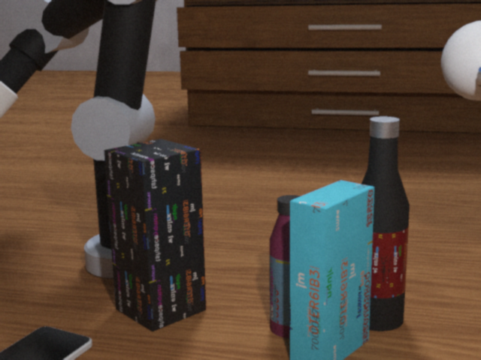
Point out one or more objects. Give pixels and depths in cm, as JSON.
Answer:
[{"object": "bottle", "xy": [387, 226], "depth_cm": 72.3}]

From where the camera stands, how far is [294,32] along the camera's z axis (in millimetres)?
1636

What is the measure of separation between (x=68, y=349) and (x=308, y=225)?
286 millimetres

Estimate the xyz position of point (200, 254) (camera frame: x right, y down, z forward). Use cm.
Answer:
(-4.6, 8.6, 78.9)

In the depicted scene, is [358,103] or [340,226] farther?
[358,103]

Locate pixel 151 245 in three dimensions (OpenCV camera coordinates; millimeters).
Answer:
(-96, 71, 739)

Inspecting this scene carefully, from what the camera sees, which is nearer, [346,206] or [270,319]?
[346,206]

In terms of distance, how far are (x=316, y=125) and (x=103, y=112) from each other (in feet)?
3.255

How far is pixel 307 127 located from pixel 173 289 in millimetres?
1064

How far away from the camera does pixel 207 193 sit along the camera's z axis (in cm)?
126.7

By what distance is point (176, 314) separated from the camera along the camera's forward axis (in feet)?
2.566

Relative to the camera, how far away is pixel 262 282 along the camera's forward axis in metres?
0.886

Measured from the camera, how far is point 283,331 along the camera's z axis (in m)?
0.745

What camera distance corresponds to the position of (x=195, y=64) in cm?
172.0

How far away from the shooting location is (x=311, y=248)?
25.48 inches

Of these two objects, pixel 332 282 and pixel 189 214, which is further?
pixel 189 214

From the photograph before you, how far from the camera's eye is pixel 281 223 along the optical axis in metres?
0.722

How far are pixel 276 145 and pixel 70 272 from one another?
79.0 cm
